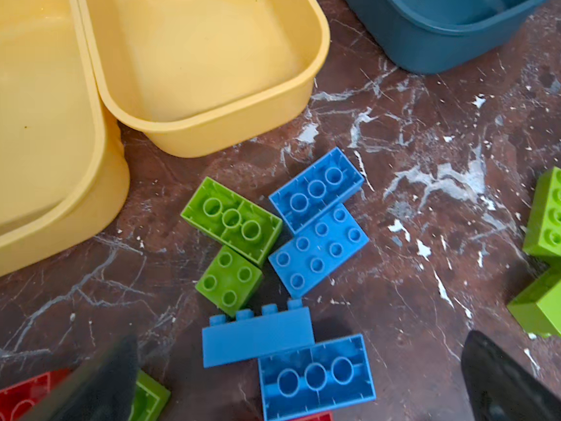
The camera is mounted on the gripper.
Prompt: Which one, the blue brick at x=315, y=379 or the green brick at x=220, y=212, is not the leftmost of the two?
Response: The blue brick

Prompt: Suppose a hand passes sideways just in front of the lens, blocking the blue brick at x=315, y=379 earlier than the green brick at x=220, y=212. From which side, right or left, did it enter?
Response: Right

